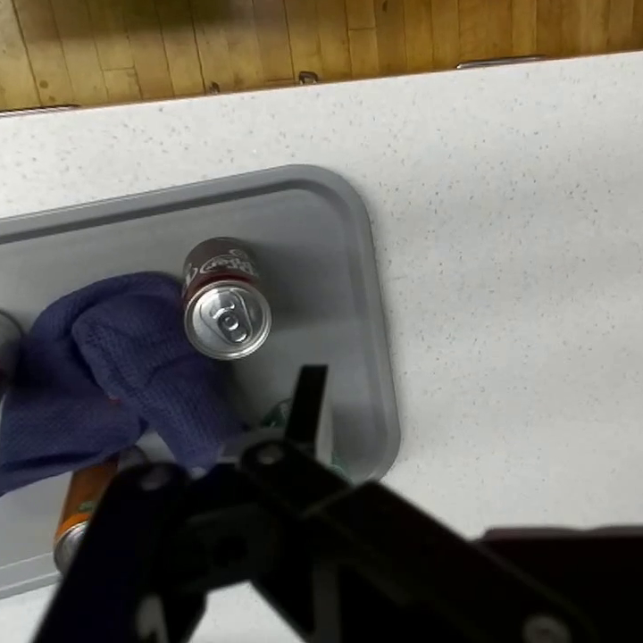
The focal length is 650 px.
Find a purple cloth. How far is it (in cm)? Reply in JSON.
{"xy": [113, 378], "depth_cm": 44.3}
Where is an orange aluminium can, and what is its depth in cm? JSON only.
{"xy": [89, 480], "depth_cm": 47.9}
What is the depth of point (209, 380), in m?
0.471
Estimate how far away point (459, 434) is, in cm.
62.7
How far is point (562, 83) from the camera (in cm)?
53.1
